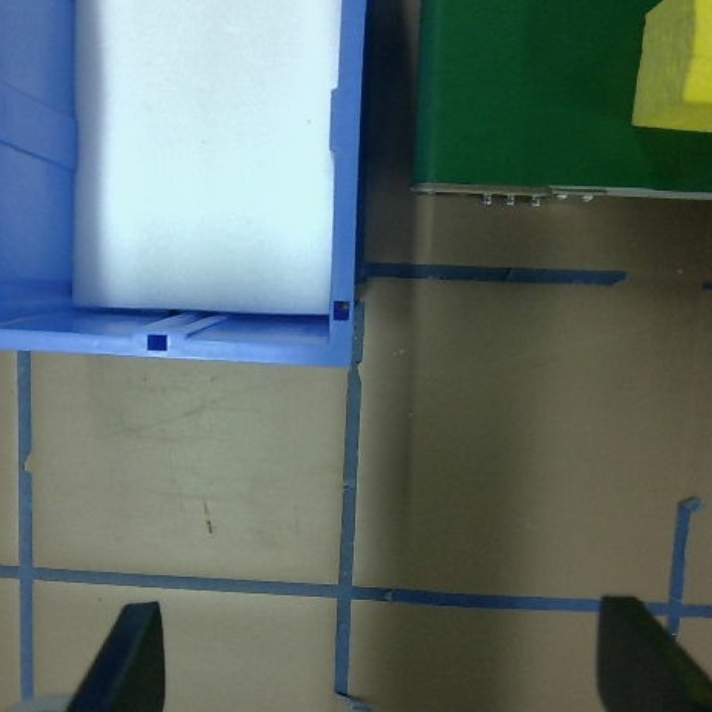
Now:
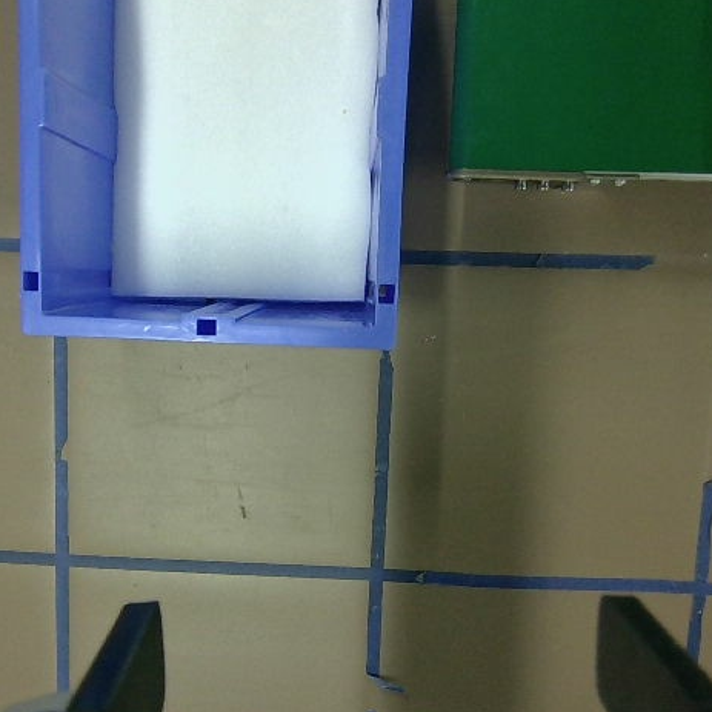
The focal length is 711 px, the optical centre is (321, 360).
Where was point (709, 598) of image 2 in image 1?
[683, 621]
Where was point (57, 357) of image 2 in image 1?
[20, 368]
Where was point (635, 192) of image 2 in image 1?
[605, 208]
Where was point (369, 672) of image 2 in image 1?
[337, 691]
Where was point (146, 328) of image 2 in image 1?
[96, 342]
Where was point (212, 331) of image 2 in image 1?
[163, 346]
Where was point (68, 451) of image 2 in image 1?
[31, 462]
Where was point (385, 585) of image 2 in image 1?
[353, 602]
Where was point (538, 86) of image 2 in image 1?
[503, 98]
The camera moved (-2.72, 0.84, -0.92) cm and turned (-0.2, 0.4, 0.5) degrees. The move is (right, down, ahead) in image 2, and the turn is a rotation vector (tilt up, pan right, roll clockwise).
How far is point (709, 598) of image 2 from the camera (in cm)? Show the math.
Match in image 1: (683, 621)
Lens distortion: small
Corrected for the turn = (683, 621) rotated by (0.2, -0.4, -0.5) degrees = (679, 614)
Disparity in x = 679 - 709 = -30 px
Pixels from centre = 679 - 321 = 358 px
Depth = (focal length × move right - pixels from centre × move ahead) / disparity = (711 × (-2.72) - 358 × (-0.92)) / (-30) = (-1933.92 - (-329.36)) / (-30) = -1604.56 / (-30) = 53.5 cm
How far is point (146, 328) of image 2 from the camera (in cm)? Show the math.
Match in image 1: (96, 342)
Lens distortion: small
Corrected for the turn = (96, 342) rotated by (0.2, -0.4, -0.5) degrees = (90, 341)
Disparity in x = 90 - 146 = -56 px
Pixels from centre = 90 - 321 = -231 px
Depth = (focal length × move right - pixels from centre × move ahead) / disparity = (711 × (-2.72) - (-231) × (-0.92)) / (-56) = (-1933.92 - 212.52) / (-56) = -2146.44 / (-56) = 38.3 cm
